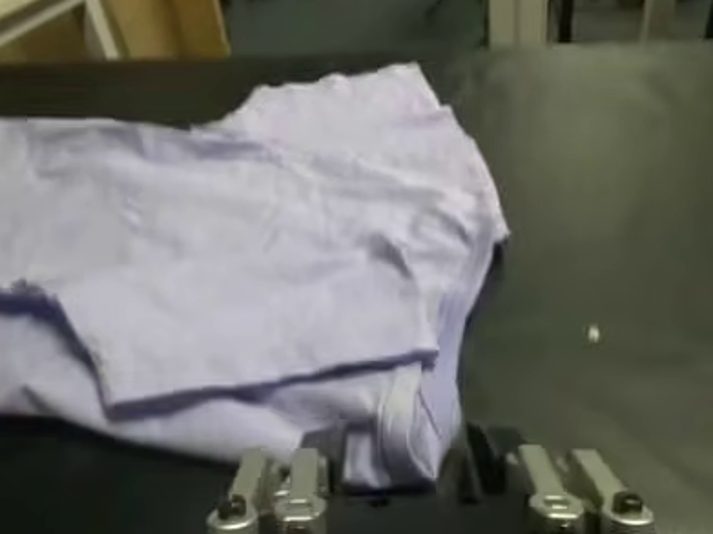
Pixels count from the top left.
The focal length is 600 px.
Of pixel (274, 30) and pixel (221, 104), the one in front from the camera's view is pixel (221, 104).
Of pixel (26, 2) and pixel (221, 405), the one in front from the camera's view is pixel (221, 405).
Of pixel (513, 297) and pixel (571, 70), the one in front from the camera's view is pixel (513, 297).
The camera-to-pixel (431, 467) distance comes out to 0.246 m.
